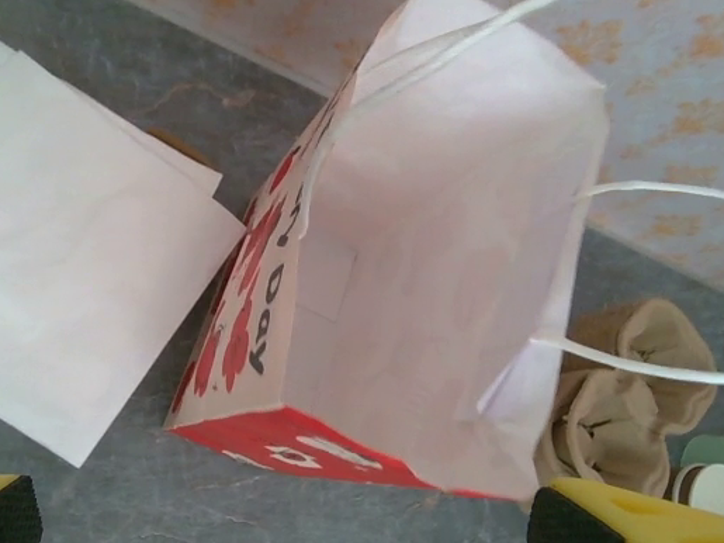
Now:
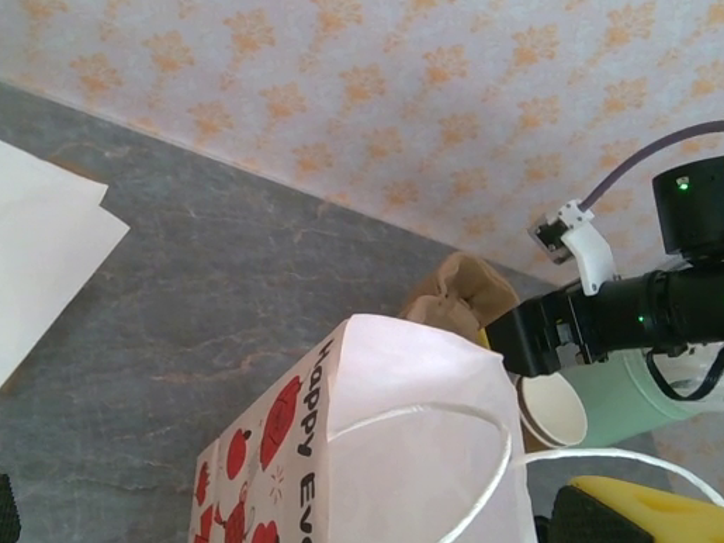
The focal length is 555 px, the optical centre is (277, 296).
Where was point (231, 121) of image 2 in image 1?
hidden
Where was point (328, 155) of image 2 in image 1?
hidden
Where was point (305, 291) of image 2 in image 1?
hidden
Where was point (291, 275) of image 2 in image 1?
hidden
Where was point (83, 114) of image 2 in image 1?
[202, 40]
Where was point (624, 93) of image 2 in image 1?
out of view
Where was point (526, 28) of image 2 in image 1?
out of view
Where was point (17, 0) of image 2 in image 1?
out of view
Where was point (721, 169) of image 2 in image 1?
moved
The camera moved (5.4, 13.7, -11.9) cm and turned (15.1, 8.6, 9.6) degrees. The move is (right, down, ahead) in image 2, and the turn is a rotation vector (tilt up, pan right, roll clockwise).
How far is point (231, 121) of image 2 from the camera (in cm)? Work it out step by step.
In image 1: hidden, so can't triangulate
Depth by eye ≈ 68.9 cm
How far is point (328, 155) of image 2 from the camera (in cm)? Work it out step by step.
In image 1: hidden, so can't triangulate
Depth by eye ≈ 73.1 cm
